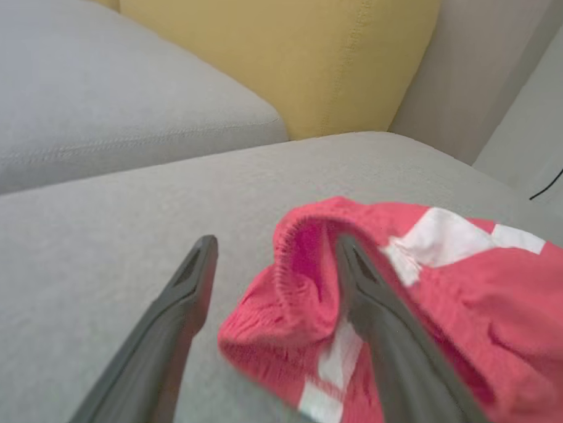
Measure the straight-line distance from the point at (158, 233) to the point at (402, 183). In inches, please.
11.9in
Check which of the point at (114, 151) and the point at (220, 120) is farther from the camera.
The point at (220, 120)
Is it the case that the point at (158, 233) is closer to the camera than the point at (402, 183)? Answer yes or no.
Yes
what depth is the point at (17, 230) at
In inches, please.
7.9in
